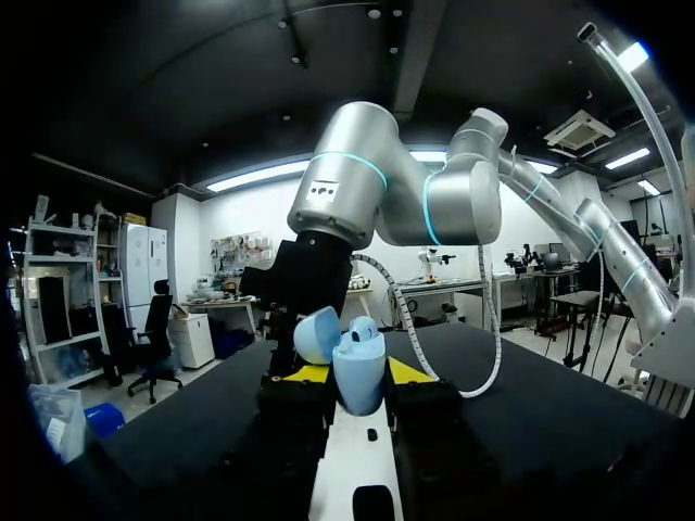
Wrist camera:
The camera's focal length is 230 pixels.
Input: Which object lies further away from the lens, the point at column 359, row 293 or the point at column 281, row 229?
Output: The point at column 281, row 229.
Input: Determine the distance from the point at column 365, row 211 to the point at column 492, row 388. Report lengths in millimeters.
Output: 310 mm.
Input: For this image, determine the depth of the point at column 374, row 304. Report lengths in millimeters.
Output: 3083 mm.
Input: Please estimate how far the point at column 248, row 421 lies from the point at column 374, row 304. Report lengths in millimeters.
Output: 2867 mm.
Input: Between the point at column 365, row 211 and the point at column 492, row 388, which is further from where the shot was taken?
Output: The point at column 492, row 388.
